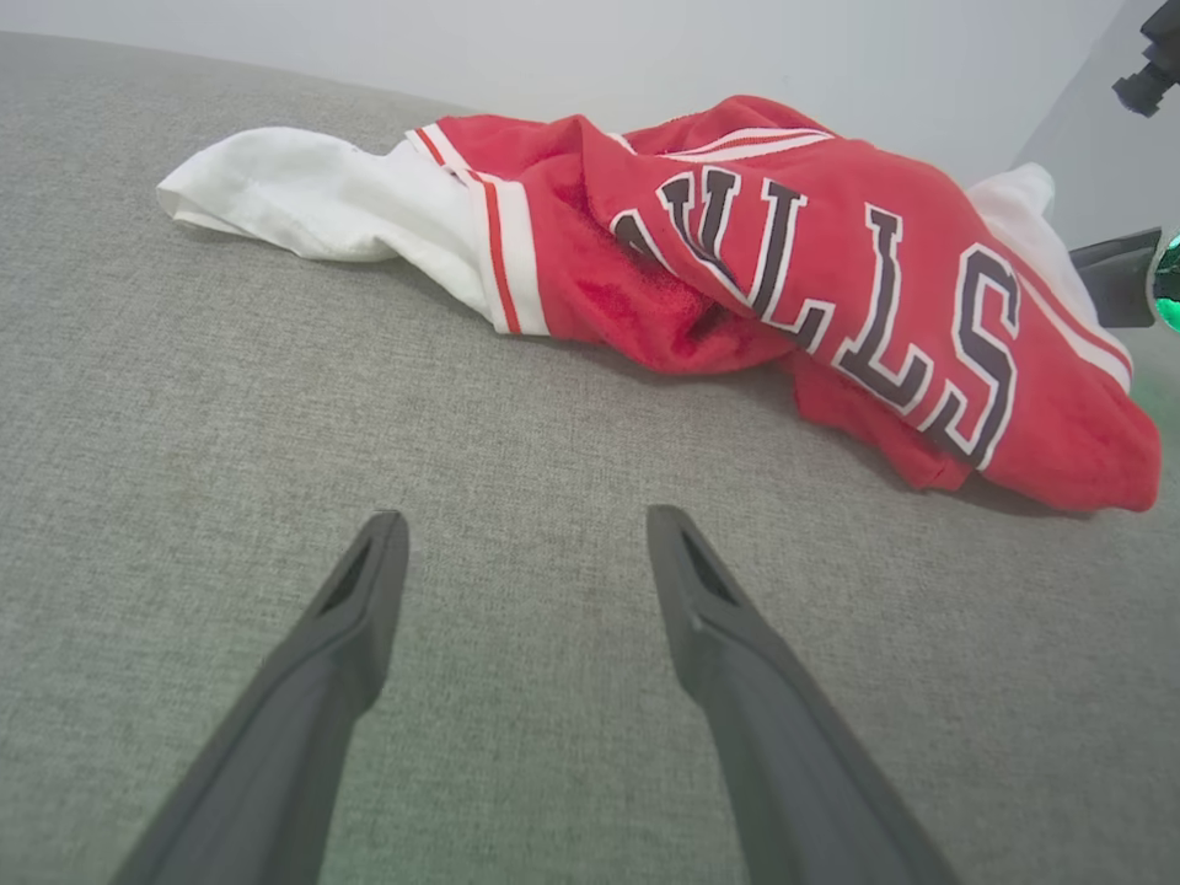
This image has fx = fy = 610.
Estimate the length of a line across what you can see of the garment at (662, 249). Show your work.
Actual size: about 30.6 cm
Edges: (224, 141), (1131, 365)
Apparent size = sqrt((1131 - 224)^2 + (365 - 141)^2) = 934 px
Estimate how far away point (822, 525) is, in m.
0.184
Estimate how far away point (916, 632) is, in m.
0.168
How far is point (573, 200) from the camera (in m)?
0.195
